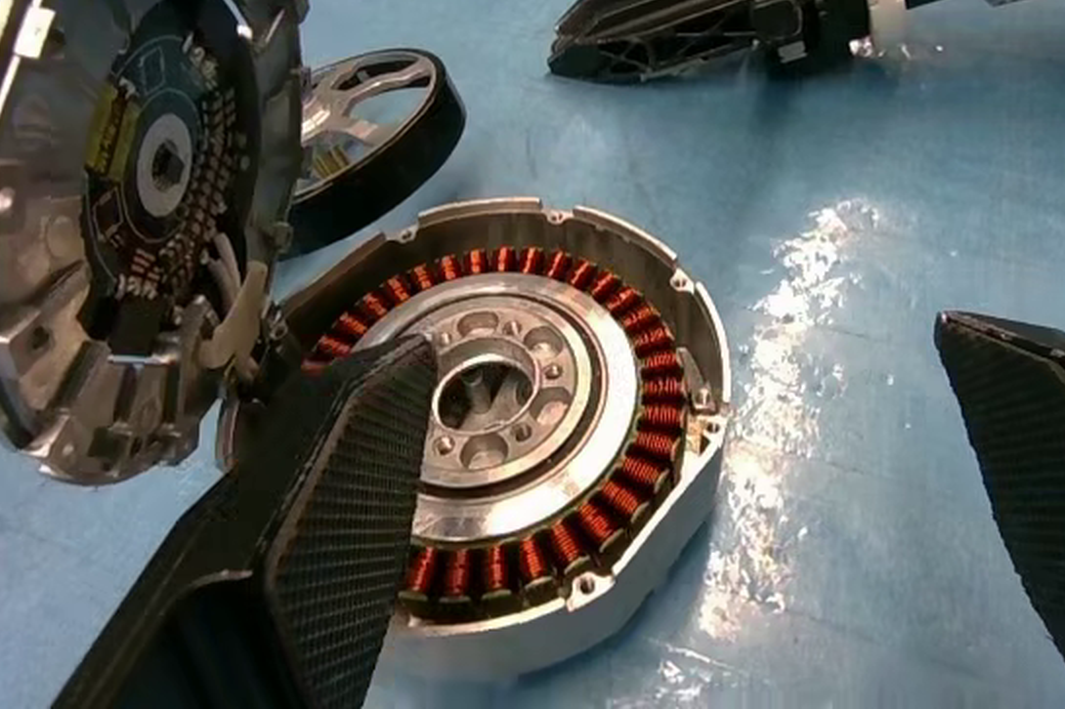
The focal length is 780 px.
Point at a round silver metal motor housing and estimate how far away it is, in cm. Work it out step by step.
Position in the image: (542, 405)
Opposite edges: (470, 203), (596, 640)
Apparent span = √((596 - 470)² + (640 - 203)²) = 455 px
Actual span ≈ 8.9 cm
Distance = focal length · actual span / apparent span = 780 · 8.9 / 455 = 15.3 cm
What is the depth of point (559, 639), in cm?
12.1
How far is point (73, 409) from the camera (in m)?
0.085
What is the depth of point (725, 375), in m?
0.139
